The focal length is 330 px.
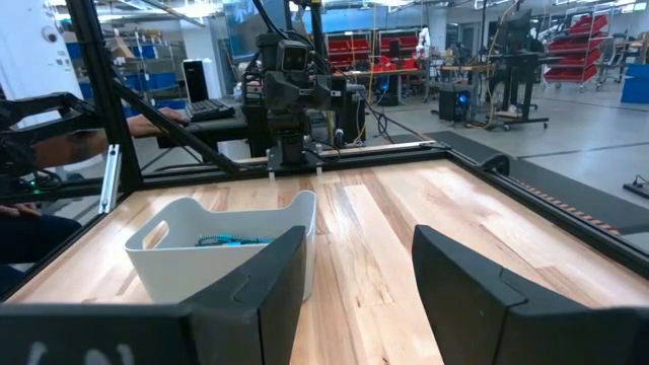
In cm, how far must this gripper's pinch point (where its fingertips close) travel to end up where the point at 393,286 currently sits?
28.4

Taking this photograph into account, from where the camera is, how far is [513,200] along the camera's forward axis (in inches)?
21.80

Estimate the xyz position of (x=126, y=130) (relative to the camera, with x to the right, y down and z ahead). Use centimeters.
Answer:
(-43.5, -11.3, 69.5)

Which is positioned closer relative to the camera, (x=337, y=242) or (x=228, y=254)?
(x=228, y=254)

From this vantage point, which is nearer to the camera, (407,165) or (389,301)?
(389,301)

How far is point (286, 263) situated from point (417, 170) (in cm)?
69.1

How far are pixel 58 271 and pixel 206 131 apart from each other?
0.73 meters

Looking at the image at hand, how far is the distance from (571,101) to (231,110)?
5.99 meters

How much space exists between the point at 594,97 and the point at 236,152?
6.18 meters

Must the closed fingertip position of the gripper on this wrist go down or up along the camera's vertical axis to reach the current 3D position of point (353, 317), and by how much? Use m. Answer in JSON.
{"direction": "down", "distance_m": 0.117}

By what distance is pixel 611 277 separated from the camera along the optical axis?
354 mm

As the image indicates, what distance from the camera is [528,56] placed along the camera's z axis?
4.40 metres

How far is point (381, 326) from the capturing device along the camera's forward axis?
0.31 metres

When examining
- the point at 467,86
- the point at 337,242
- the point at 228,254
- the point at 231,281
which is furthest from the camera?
the point at 467,86

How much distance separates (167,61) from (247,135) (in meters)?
4.36

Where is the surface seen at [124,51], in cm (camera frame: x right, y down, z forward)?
(-287.3, -184.9, 452.7)

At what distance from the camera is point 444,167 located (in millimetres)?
742

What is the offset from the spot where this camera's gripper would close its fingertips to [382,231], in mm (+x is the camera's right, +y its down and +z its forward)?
(70, 54, 379)

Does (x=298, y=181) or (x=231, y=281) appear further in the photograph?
(x=298, y=181)

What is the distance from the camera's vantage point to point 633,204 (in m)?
2.29

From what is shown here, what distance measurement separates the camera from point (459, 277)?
0.07m

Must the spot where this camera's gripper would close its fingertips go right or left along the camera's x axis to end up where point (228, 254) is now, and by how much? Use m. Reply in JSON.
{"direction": "left", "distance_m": 0.106}

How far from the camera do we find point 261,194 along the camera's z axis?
667 mm

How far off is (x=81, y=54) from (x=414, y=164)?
28.65 inches

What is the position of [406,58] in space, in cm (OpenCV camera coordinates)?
(116.6, -188.4, 491.7)

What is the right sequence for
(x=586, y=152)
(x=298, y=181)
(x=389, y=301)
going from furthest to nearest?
(x=586, y=152) > (x=298, y=181) > (x=389, y=301)

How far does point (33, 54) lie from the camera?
3400mm
